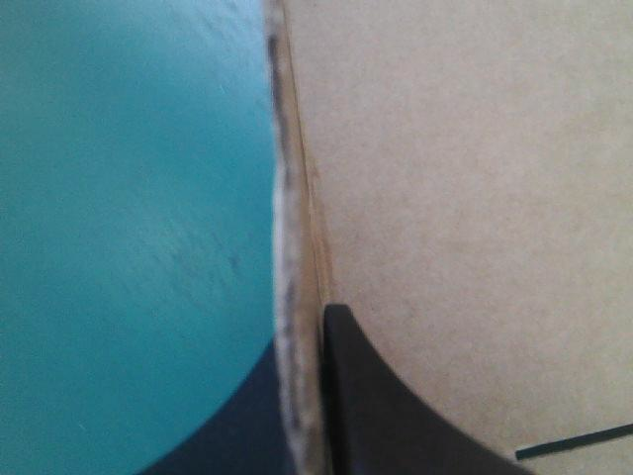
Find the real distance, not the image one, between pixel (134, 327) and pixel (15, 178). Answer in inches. 5.1 in
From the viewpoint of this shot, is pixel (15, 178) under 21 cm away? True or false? false
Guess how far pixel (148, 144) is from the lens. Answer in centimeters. 28.5 cm
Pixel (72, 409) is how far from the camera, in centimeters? 30.9 cm
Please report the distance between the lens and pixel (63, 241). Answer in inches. 12.1 in
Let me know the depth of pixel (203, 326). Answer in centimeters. 27.4 cm
